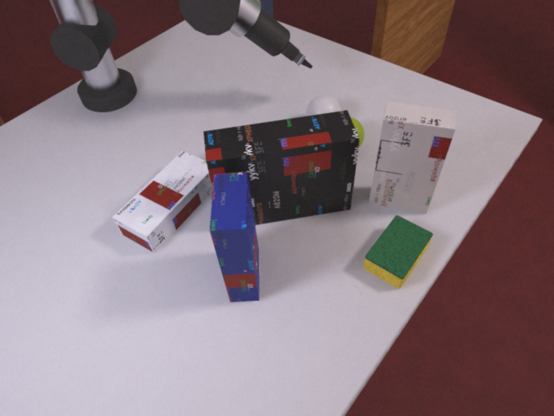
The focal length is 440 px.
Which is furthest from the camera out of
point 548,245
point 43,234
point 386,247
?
point 548,245

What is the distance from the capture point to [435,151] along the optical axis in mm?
612

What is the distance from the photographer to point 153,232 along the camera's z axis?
669mm

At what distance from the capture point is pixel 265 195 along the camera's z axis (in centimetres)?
66.6

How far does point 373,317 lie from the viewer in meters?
0.61

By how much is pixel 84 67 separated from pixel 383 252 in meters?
0.67

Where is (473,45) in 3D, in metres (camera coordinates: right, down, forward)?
(0.986, -0.816, 2.197)

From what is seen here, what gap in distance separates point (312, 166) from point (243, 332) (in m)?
0.25

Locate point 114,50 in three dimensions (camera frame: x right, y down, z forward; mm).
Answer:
(-868, -838, 2337)

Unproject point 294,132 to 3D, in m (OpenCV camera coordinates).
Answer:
(0.025, -0.107, 0.621)

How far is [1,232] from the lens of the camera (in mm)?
738

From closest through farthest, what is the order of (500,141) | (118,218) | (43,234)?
(118,218) < (43,234) < (500,141)

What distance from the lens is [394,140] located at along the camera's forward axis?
617 millimetres

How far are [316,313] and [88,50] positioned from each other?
63.9cm

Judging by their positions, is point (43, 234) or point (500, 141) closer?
point (43, 234)

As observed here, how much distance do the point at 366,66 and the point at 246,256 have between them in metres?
0.63

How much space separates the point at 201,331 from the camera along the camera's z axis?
0.61m

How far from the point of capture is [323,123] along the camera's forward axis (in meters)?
0.63

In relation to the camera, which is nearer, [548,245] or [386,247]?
[386,247]

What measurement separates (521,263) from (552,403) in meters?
0.43

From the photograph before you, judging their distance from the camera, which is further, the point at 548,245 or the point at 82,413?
the point at 548,245

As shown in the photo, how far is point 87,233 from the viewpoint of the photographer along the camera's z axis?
0.73 meters

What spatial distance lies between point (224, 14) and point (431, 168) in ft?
1.30
